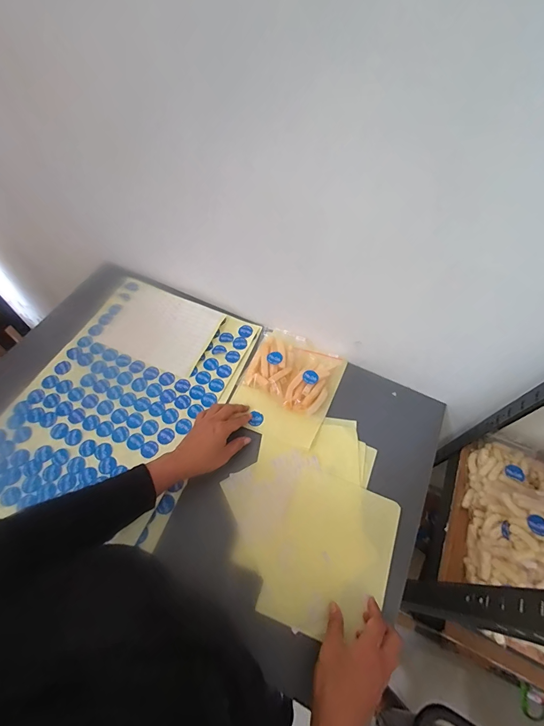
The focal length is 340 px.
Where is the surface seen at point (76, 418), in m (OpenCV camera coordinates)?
(-0.328, 0.094, 0.574)

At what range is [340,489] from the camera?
1.771 ft

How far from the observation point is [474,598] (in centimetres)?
40.6

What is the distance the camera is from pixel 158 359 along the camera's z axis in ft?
2.089

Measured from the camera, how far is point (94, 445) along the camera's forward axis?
55.5cm

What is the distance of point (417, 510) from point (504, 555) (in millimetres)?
120

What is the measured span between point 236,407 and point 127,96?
0.755 metres

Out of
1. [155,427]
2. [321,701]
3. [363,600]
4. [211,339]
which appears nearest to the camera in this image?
[321,701]

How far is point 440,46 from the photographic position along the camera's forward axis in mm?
493

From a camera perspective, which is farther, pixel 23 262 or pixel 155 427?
pixel 23 262

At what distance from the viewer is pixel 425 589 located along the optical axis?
0.510m

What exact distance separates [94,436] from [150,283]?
1.110ft

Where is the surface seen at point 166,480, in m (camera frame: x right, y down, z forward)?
(-0.146, 0.163, 0.474)

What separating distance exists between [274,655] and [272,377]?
40.2 cm

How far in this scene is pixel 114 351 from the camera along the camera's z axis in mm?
643

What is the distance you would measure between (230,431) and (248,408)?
80 millimetres

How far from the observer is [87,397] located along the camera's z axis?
1.945 ft

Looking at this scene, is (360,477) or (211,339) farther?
(211,339)

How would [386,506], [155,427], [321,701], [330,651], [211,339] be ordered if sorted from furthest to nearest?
[211,339] > [155,427] > [386,506] > [330,651] > [321,701]

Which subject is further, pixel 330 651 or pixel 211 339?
pixel 211 339

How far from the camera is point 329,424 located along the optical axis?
0.591 meters

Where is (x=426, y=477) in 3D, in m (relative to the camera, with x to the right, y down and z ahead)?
(0.248, 0.184, 0.551)

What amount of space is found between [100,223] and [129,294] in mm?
600
